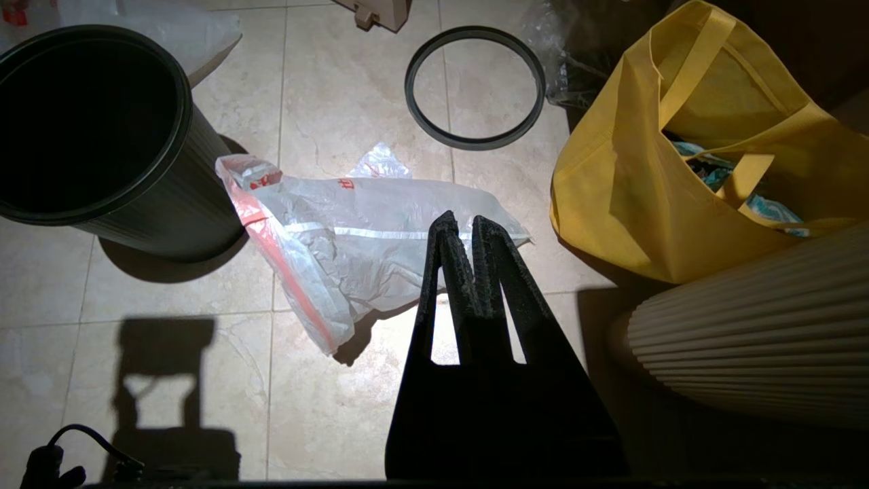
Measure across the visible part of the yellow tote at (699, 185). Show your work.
True size ≈ 28.6 cm
Edges: (624, 267), (795, 82)
Size in pixels = √((795 - 624)² + (267 - 82)²) = 252 px
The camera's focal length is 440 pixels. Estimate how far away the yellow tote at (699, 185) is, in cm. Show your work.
Depth = focal length · true size / size in pixels = 440 · 28.6 / 252 = 49.9 cm
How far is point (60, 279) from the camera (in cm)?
71.3
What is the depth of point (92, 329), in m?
0.688
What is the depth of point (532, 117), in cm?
77.6
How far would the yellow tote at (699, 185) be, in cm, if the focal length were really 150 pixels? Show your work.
Depth = focal length · true size / size in pixels = 150 · 28.6 / 252 = 17.0 cm
